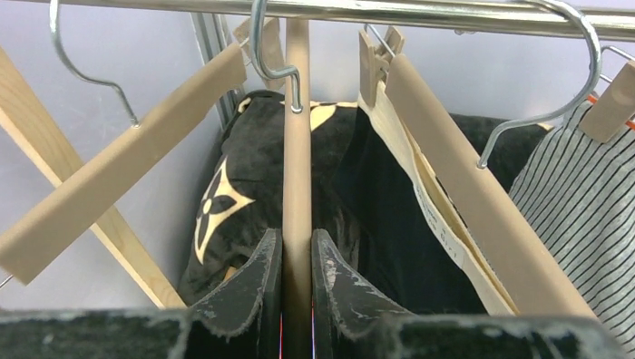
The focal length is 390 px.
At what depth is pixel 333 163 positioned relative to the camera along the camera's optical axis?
56.7 centimetres

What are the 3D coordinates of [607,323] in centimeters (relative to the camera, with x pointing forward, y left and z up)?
(29.8, -21.8, -10.9)

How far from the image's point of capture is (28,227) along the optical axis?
0.510 feet

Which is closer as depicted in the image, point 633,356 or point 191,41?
point 633,356

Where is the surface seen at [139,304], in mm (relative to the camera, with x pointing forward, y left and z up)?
(556, 261, -182)

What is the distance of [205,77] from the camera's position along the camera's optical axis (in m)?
0.230

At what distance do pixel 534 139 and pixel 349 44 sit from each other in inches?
12.43

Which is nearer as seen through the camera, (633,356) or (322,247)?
(322,247)

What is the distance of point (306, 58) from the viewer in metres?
0.156

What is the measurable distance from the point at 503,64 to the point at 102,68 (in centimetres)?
55.2

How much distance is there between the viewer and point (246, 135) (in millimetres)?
634

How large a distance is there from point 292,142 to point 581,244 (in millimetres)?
256

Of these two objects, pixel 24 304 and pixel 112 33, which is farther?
pixel 112 33

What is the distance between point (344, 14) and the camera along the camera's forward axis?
0.155 metres

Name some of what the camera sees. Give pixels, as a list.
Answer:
- black underwear (403, 241)
- empty hanger (112, 169)

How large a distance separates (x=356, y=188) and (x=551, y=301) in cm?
40.3

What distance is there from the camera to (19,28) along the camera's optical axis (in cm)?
31.6

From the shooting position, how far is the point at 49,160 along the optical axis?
0.829ft
